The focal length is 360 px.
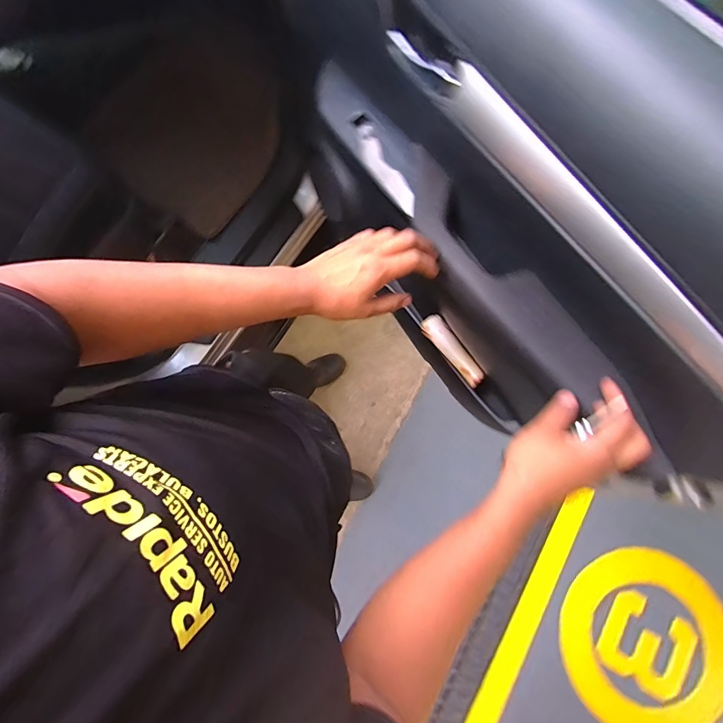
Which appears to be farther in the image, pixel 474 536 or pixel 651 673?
pixel 651 673

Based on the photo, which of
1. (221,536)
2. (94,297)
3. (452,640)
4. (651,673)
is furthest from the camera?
(651,673)

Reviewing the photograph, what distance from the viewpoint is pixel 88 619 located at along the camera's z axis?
0.405ft

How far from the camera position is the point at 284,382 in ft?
4.175

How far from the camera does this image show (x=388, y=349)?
4.946ft

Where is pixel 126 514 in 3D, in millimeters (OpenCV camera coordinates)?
(-98, 64, 151)

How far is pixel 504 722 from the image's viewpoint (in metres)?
1.544

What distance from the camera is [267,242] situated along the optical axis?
1.069m

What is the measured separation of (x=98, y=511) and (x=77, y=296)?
194 mm

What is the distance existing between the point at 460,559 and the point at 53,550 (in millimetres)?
332

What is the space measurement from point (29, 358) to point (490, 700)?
1.663 m

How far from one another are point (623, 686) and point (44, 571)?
1.902m

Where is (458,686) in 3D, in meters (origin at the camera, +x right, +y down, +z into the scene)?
(0.348, 1.160, 1.297)

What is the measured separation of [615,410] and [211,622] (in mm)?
368

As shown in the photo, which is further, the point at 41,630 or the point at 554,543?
the point at 554,543

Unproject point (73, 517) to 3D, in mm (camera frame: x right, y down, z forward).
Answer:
(-105, 57, 133)

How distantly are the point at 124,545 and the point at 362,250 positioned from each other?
0.340 meters

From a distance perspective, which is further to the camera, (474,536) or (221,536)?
(474,536)

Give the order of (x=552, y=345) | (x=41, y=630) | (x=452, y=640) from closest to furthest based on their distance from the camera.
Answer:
(x=41, y=630) < (x=452, y=640) < (x=552, y=345)

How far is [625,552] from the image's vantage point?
130.9 centimetres

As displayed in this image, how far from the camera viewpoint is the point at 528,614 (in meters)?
1.314

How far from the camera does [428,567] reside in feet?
1.207

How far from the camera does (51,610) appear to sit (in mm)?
116
